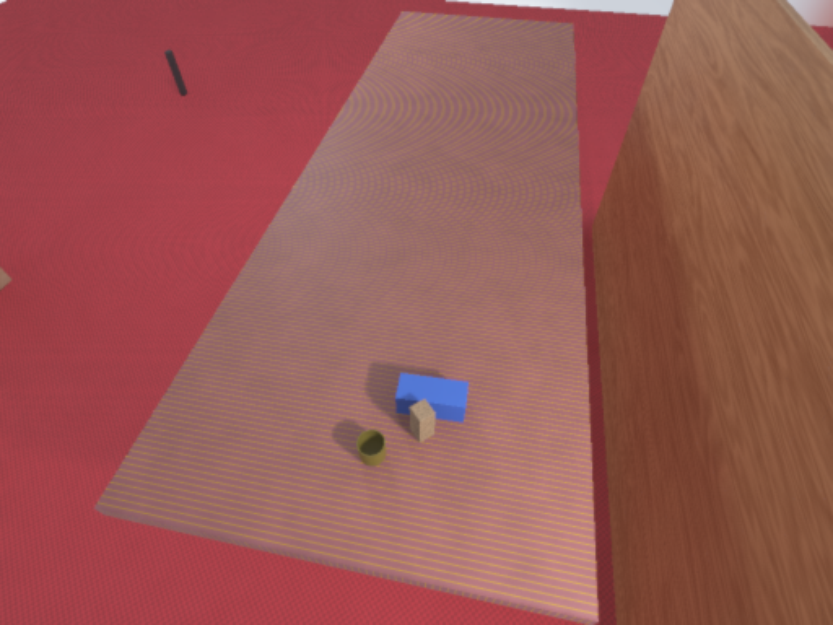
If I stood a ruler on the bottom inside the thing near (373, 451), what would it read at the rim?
27mm
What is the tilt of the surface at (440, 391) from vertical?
90 deg
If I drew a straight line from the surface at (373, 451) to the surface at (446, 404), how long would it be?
113mm
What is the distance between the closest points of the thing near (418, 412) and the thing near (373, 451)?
41mm
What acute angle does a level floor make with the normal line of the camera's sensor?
50 deg
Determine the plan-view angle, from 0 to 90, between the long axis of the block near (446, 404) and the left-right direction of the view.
9 deg
